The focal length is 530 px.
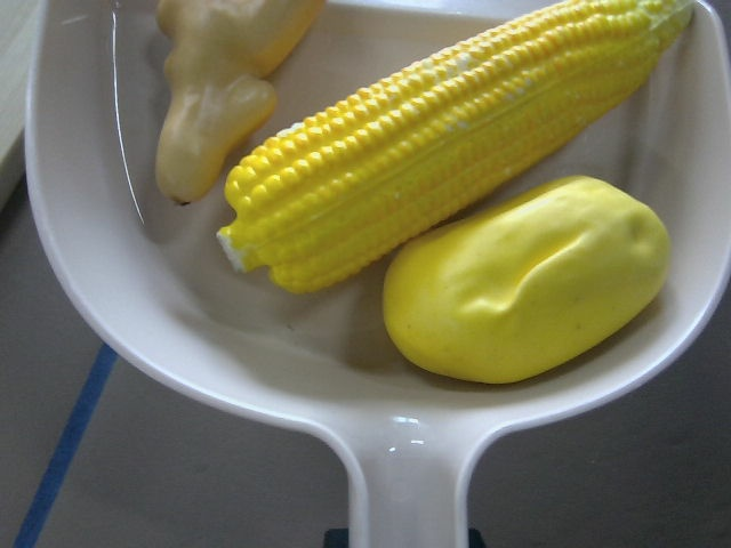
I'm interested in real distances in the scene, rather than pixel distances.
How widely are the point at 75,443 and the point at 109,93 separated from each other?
167 mm

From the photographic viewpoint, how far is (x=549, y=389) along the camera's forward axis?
0.520 feet

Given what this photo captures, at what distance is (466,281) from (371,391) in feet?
0.166

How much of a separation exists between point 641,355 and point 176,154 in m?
0.165

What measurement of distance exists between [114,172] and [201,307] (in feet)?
0.196

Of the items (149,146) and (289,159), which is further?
(149,146)

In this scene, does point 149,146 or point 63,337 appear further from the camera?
point 63,337

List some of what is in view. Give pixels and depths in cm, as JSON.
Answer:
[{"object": "ginger", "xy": [217, 79], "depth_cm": 19.1}, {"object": "corn", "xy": [444, 147], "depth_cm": 15.8}]

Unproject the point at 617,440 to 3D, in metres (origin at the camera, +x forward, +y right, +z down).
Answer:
(0.253, 0.120, 0.078)

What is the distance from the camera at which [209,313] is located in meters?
0.190

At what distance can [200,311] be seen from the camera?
190 millimetres

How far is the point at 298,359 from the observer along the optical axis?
189 millimetres

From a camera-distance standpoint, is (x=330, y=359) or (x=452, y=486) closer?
(x=452, y=486)

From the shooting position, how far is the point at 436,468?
0.141 m

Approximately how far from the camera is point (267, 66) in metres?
0.200

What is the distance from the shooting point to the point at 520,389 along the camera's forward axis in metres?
0.162

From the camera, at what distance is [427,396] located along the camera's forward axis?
169mm

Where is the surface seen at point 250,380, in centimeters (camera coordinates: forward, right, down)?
(16.9, -3.7, 3.3)
